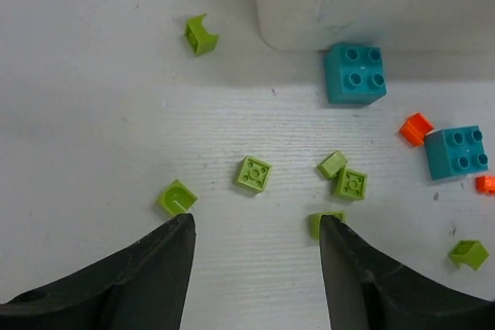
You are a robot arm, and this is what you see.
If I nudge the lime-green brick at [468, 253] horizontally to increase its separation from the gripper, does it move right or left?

Right.

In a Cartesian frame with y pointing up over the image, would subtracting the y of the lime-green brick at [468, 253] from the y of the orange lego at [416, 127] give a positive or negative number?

Positive.

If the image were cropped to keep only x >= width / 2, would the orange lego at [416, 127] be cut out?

No.

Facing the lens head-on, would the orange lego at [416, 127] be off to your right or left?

Left.

